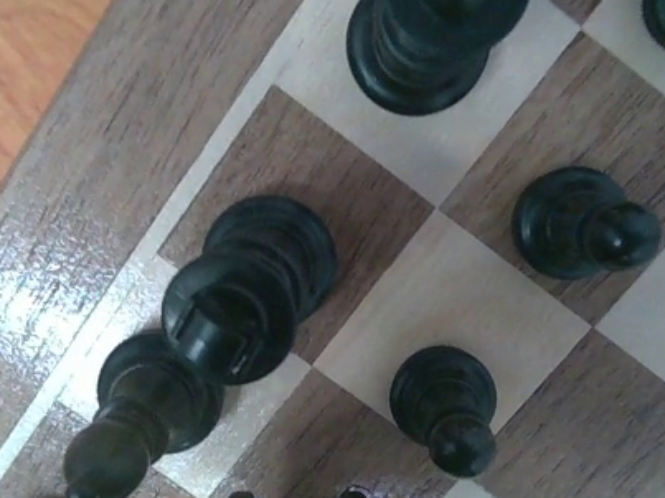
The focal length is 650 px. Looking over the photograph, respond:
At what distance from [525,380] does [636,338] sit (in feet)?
0.057

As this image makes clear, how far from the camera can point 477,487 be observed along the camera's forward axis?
0.103 m

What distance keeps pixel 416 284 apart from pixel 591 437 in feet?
0.121

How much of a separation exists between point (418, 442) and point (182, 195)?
0.051m

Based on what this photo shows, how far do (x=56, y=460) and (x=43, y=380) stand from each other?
1.5 cm

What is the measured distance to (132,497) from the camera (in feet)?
0.342

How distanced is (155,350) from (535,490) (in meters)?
0.064

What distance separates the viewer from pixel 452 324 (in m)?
0.099

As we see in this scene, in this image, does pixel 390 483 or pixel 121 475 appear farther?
pixel 390 483

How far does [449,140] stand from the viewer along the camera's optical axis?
9.5 cm

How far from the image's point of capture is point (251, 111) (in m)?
0.095

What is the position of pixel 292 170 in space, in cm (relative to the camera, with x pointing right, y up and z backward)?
(-0.6, 1.1, -9.6)

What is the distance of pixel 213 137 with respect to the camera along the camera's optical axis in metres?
0.095

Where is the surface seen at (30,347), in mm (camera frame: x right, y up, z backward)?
(-49, -16, -101)

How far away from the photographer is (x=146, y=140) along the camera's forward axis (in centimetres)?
9.6

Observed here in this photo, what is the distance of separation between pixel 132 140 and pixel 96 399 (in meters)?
0.042

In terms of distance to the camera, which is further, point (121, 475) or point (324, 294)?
point (324, 294)

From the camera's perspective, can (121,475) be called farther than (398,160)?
No

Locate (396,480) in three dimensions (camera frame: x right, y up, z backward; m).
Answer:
(0.010, -0.037, -0.103)

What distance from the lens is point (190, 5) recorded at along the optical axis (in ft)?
0.304

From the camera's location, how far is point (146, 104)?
95mm
